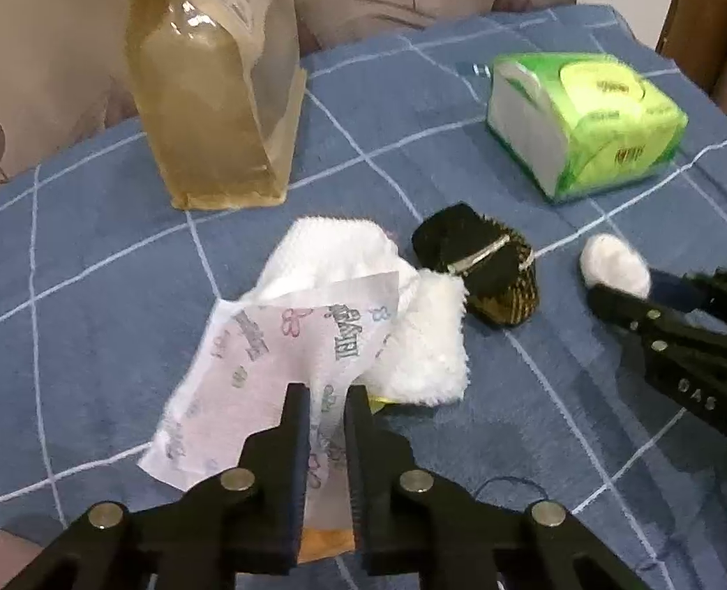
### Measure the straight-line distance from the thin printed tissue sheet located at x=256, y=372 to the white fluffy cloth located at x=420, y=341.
around 6.2 centimetres

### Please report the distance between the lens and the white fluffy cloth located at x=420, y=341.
around 16.2 centimetres

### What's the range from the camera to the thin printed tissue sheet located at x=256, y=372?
around 14.6 centimetres

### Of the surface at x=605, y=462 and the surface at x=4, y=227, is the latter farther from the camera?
yes

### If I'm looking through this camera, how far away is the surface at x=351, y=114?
around 30.9 centimetres

